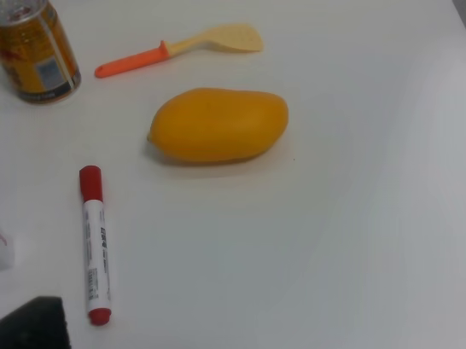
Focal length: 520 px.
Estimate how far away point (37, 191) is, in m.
0.460
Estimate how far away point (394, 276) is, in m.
0.414
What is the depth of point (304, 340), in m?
0.382
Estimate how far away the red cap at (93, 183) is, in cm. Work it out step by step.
Real size: about 1.6 cm
Endpoints: (81, 184), (101, 183)
Size in the image = sqrt((101 - 81)^2 + (184 - 183)^2) = 20 px
Distance from the camera = focal length * real size / size in the image = 520 * 1.6 / 20 = 41.6 cm
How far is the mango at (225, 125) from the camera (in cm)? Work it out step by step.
Real size: about 11.8 cm
Endpoints: (152, 125), (287, 125)
Size in the image = 287 - 152 = 135 px
Distance from the camera = focal length * real size / size in the image = 520 * 11.8 / 135 = 45.5 cm
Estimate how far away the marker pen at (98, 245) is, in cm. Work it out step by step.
Real size: about 1.6 cm
Endpoints: (85, 246), (106, 245)
Size in the image = sqrt((106 - 85)^2 + (246 - 245)^2) = 21 px
Distance from the camera = focal length * real size / size in the image = 520 * 1.6 / 21 = 39.6 cm
